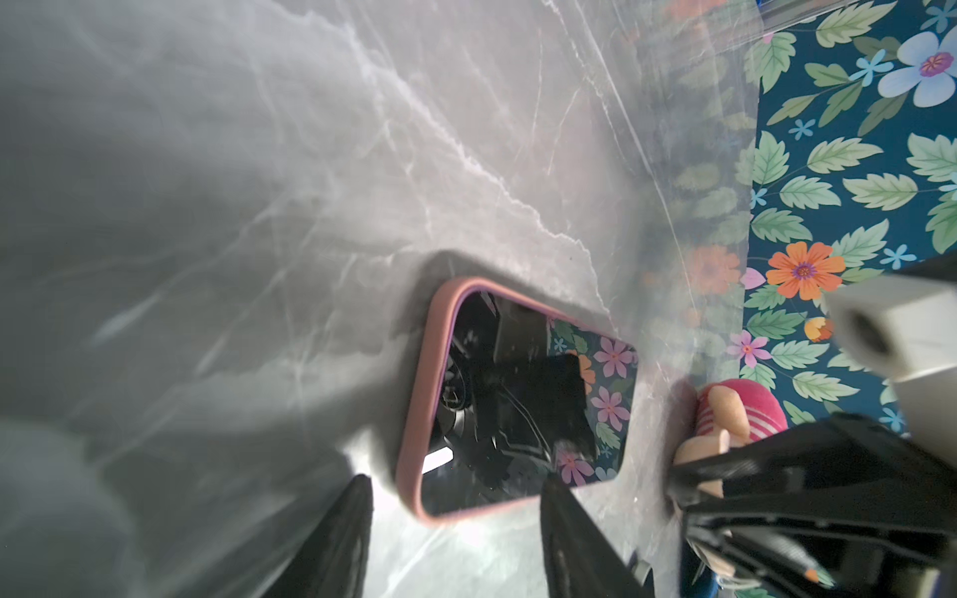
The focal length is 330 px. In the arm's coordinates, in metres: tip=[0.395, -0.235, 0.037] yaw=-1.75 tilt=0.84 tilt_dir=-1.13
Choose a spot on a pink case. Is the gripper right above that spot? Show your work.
Pink case: pixel (414, 414)
Spot straight below the gripper: (425, 475)
Error right in the image ≈ 0.000 m
Error up in the image ≈ 0.017 m
Image right, in the arm's axes = (cos(yaw), sin(yaw)) = (cos(-1.75), sin(-1.75)) = (-0.178, -0.984)
Image up, in the arm's axes = (-sin(yaw), cos(yaw)) = (0.984, -0.178)
Move = error right * image right + error up * image up = 0.000 * (-0.178, -0.984) + 0.017 * (0.984, -0.178) = (0.017, -0.003) m
Goal = tip + move = (0.395, -0.235) + (0.017, -0.003) = (0.412, -0.238) m
Distance to move = sqrt(0.017^2 + (-0.003)^2) = 0.017 m
Lined up (within 0.02 m)? 0.017 < 0.02, so yes
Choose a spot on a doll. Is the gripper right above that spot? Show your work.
Doll: pixel (735, 409)
Spot straight below the gripper: (425, 475)
Error right in the image ≈ 0.341 m
Error up in the image ≈ -0.047 m (as if seen from straight overhead; perspective puts the point's pixel above the landing spot)
Image right, in the arm's axes = (cos(yaw), sin(yaw)) = (cos(-1.75), sin(-1.75)) = (-0.178, -0.984)
Image up, in the arm's axes = (-sin(yaw), cos(yaw)) = (0.984, -0.178)
Move = error right * image right + error up * image up = 0.341 * (-0.178, -0.984) + (-0.047) * (0.984, -0.178) = (-0.107, -0.327) m
Goal = tip + move = (0.395, -0.235) + (-0.107, -0.327) = (0.288, -0.562) m
Distance to move = sqrt((-0.107)^2 + (-0.327)^2) = 0.344 m
Lined up (within 0.02 m)? 0.344 >= 0.02, so no
